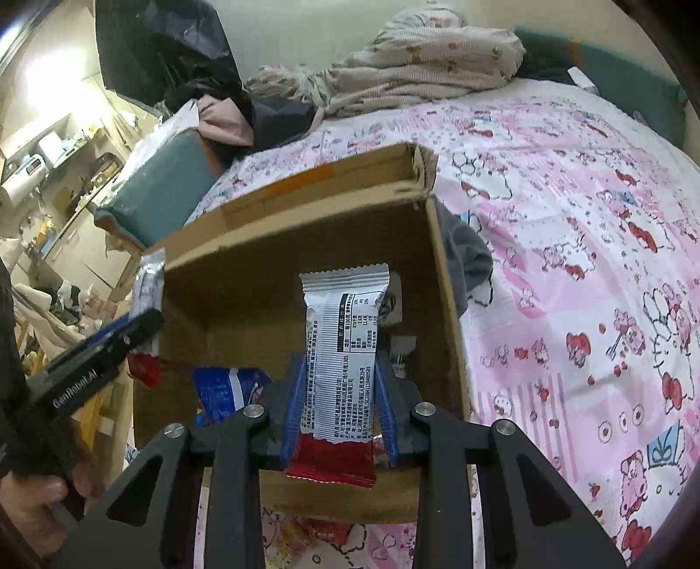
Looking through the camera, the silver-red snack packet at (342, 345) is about 4.4 inches away.
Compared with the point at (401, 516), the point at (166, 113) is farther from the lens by 26.1 inches.
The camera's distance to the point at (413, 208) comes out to 6.1 inches.
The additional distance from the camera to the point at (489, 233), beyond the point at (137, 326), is 5.0 inches.
